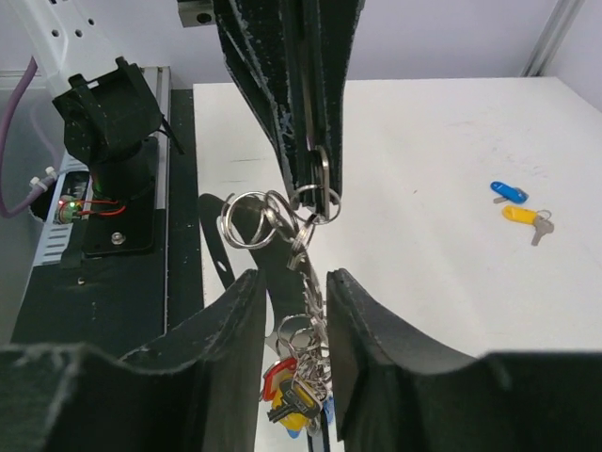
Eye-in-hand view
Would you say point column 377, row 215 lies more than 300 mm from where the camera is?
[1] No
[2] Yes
2
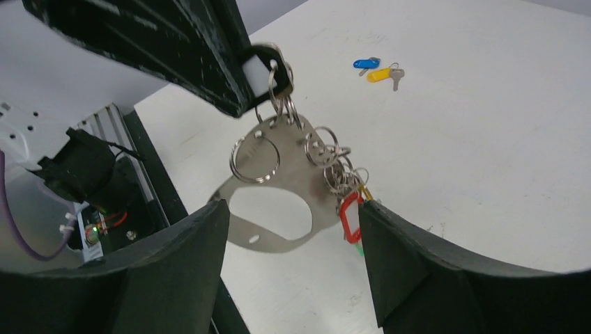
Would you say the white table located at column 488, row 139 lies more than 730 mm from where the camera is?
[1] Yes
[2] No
2
